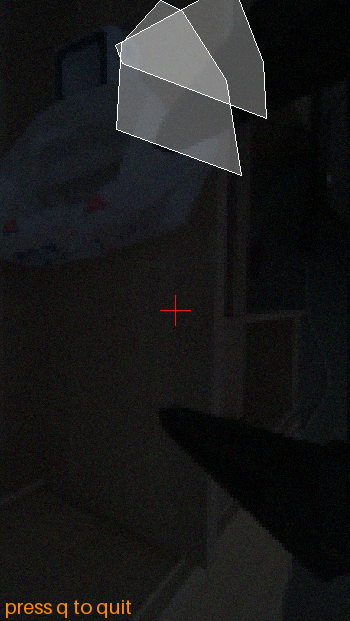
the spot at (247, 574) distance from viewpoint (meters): 0.617
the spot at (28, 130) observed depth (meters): 0.458
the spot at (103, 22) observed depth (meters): 0.499
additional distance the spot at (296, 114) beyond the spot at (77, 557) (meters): 0.363
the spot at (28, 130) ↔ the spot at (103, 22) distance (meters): 0.210
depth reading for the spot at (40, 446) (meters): 0.574
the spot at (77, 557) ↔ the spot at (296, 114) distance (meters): 0.962
